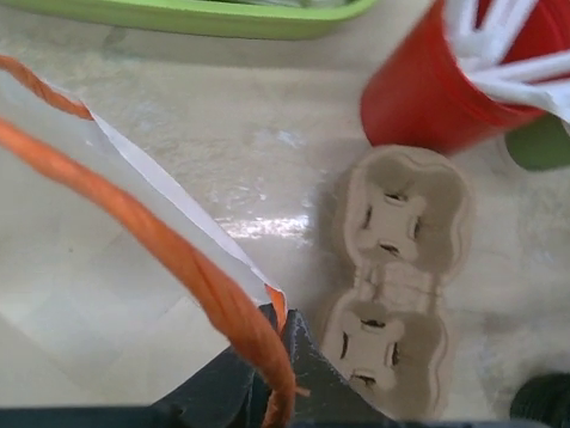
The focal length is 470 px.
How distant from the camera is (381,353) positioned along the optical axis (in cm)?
37.0

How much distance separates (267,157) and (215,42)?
0.111 meters

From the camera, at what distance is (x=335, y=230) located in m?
0.359

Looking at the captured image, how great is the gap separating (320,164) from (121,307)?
0.206 metres

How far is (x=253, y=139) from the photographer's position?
413 mm

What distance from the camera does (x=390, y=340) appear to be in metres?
0.371

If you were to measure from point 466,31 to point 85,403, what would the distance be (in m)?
0.378

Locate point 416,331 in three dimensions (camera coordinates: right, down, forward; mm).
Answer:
(104, 93, 358)

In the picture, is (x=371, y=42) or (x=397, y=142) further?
(x=371, y=42)

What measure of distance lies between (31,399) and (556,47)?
461 millimetres

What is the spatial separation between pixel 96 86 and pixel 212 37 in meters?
0.107

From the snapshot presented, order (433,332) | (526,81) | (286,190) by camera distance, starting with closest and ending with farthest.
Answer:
(526,81) → (433,332) → (286,190)

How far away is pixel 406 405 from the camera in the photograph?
34.5cm

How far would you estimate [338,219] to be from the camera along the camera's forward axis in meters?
0.354

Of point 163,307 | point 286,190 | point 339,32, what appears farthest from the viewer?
point 339,32

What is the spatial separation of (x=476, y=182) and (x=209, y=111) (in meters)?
0.257

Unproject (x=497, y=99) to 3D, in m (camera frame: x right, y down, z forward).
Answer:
(0.134, -0.072, 0.290)

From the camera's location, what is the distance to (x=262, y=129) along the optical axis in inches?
16.33

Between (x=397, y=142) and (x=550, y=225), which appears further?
(x=550, y=225)

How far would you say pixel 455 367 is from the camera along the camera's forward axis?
0.414 meters

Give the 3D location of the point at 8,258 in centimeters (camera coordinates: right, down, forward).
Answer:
(-21.0, 3.4, 36.2)

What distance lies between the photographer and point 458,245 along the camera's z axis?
0.354 meters

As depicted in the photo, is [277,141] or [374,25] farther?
[374,25]
